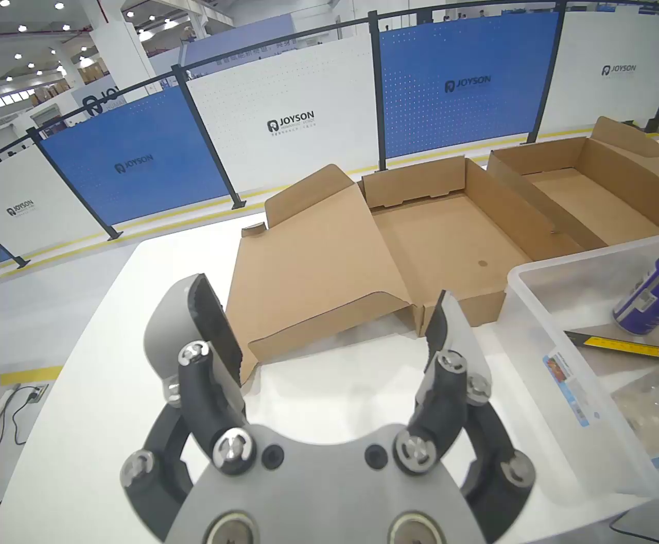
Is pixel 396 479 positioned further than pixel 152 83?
No

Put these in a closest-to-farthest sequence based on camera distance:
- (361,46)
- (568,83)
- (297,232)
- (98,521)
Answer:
(98,521)
(297,232)
(361,46)
(568,83)

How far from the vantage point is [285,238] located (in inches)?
18.26

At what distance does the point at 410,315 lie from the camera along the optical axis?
13.15 inches

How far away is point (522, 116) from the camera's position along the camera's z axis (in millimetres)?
2131

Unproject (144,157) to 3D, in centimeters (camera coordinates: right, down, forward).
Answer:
(-166.0, -114.9, 218.2)

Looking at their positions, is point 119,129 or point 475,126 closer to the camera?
point 119,129

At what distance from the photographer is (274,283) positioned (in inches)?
15.55

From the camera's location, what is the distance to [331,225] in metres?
0.426

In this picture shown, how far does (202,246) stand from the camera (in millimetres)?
548

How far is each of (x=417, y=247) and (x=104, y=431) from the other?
1.733 ft

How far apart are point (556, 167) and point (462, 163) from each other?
22.2cm

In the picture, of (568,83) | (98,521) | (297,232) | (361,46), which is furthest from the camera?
(568,83)

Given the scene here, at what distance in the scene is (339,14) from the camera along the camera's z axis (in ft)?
6.446

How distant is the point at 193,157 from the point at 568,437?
9.174 ft

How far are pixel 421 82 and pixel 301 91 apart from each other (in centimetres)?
98.4

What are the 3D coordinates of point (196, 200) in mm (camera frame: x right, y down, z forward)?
(-1331, -851, 2524)

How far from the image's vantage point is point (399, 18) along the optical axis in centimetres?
169.7

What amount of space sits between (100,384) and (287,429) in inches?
12.15

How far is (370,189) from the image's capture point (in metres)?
0.487

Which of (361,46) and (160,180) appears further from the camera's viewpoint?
(160,180)

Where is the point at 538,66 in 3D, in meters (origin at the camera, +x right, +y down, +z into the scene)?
(1.790, -1.805, 1.837)

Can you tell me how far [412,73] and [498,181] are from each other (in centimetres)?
216.2
